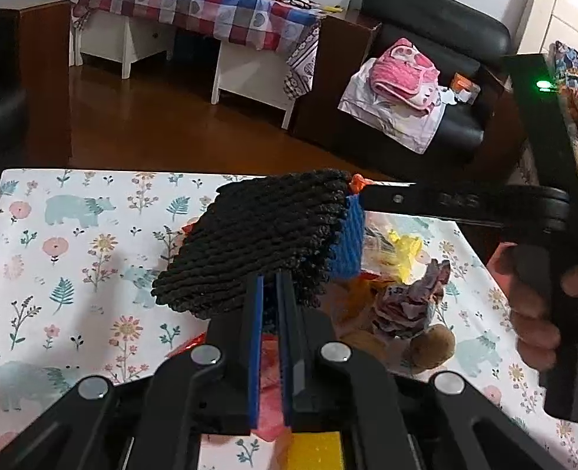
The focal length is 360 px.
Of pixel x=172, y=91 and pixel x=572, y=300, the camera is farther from pixel x=172, y=91.
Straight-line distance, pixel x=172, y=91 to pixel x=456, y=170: 1.36 m.
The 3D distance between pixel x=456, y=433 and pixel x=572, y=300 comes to 0.16 m.
